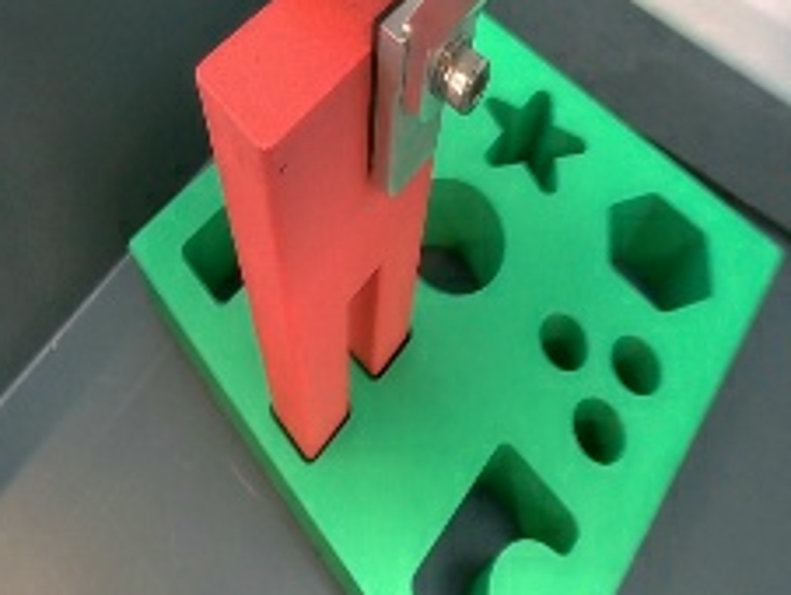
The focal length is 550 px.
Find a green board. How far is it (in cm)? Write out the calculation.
Position in the image: (582, 306)
Opposite edges: (282, 487), (720, 203)
Size in pixels = sqrt((720 - 282)^2 + (487 - 203)^2) = 522 px
True size: about 24.2 cm
Distance from the camera = focal length * true size / size in pixels = 550 * 24.2 / 522 = 25.5 cm
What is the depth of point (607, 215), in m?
0.275
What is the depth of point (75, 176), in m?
0.290
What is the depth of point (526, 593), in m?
0.203
